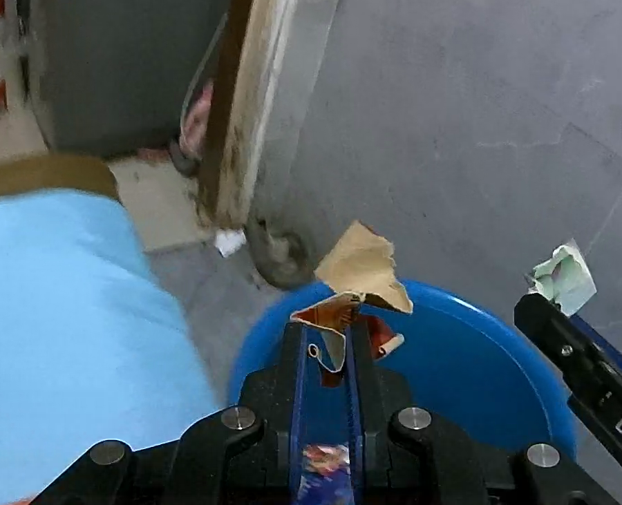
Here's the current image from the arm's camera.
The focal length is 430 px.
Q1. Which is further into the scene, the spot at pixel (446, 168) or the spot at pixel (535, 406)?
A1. the spot at pixel (446, 168)

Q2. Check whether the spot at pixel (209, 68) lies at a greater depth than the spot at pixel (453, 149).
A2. yes

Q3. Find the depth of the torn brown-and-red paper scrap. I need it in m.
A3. 0.146 m

